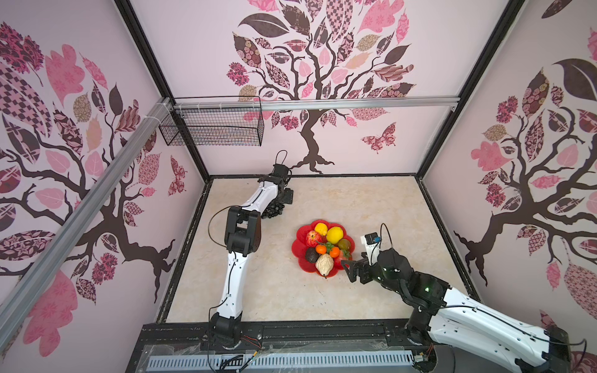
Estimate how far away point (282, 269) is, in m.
0.91
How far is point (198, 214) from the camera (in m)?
1.14
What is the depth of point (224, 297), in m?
0.66
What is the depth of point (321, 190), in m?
1.18
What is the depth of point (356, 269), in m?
0.68
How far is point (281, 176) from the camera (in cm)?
88.6
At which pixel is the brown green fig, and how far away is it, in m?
(344, 244), 0.908 m
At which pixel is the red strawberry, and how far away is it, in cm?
(344, 255), 87.4 cm
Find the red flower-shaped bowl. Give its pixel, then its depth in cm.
(299, 247), 93.7 cm
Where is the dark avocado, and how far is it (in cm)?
(311, 254), 86.8 cm
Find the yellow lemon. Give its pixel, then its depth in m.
(335, 234), 0.932 m
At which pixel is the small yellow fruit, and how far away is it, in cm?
(321, 227), 96.1 cm
